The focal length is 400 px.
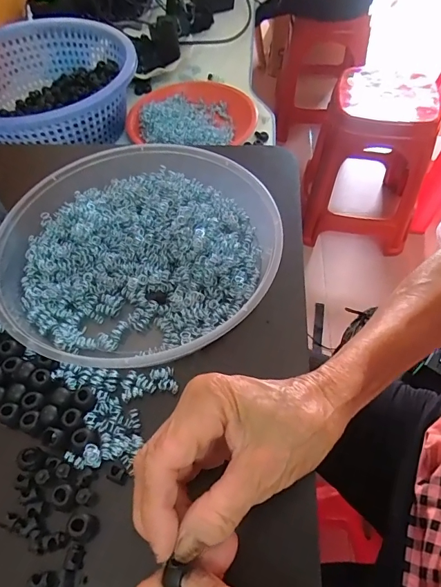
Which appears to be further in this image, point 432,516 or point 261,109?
point 261,109

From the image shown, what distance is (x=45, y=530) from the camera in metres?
0.245

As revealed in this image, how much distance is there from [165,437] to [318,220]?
1.155 meters

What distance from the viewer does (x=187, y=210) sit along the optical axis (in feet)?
1.169

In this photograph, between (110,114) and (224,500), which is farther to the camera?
(110,114)

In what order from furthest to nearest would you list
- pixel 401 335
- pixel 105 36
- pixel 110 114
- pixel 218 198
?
pixel 105 36 > pixel 110 114 > pixel 218 198 > pixel 401 335

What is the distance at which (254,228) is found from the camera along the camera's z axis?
367 mm

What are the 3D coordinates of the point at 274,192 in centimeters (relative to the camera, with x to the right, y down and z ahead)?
(5.3, -9.9, 39.3)

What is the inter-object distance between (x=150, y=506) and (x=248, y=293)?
17.6 cm

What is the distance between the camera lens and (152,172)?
16.06 inches

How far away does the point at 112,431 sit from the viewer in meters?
0.271

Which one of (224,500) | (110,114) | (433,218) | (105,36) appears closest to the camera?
(224,500)

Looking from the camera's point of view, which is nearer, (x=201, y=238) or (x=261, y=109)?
(x=201, y=238)

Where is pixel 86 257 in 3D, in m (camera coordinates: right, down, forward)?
(-0.115, -0.031, 0.346)

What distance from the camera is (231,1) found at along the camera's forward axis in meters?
0.907

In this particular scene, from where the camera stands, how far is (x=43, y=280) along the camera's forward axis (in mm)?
339

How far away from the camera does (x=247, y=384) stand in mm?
221

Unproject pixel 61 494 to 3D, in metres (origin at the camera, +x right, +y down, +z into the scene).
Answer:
(-0.097, 0.123, 0.246)

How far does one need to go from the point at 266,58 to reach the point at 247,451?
7.657 ft

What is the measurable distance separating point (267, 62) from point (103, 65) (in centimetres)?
175.8

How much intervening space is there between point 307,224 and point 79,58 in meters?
0.814

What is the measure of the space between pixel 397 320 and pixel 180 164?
0.830 feet

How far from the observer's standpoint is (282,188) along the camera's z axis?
0.400 metres
